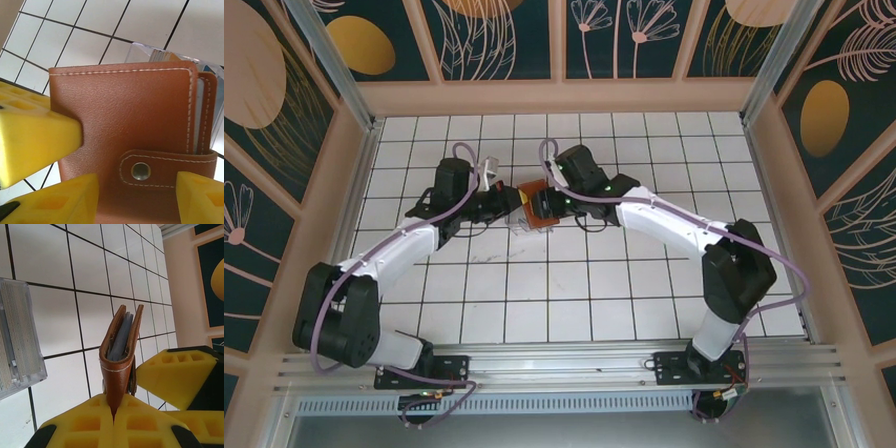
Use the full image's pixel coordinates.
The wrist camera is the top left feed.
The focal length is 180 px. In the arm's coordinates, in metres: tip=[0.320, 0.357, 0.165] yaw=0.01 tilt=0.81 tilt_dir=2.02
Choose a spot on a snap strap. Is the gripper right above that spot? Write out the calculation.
Snap strap: pixel (142, 171)
Spot straight below the gripper: (136, 181)
Error right in the picture ≈ 0.003 m
Error up in the picture ≈ 0.005 m
Picture right, in the arm's axes = (cos(yaw), sin(yaw)) = (cos(0.01), sin(0.01)) = (1.000, 0.010)
Picture up, in the arm's axes = (-sin(yaw), cos(yaw)) = (-0.010, 1.000)
Move = error right × picture right + error up × picture up = 0.003 × (1.000, 0.010) + 0.005 × (-0.010, 1.000) = (0.003, 0.005) m
Goal = tip + move = (0.320, 0.357) + (0.003, 0.005) = (0.323, 0.362) m
Length of the move = √(0.003² + 0.005²) = 0.006 m
Lined up (within 0.02 m)? 0.006 < 0.02, so yes
